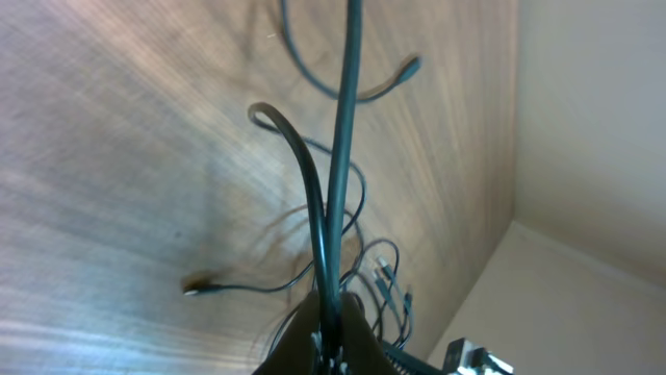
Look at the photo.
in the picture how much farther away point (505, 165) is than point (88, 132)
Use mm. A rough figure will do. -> ~546 mm
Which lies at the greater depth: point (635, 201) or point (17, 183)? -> point (635, 201)
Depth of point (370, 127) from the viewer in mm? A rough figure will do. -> ~315 mm
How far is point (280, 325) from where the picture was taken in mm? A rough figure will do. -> ~340 mm
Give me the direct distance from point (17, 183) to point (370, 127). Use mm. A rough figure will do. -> ~248 mm
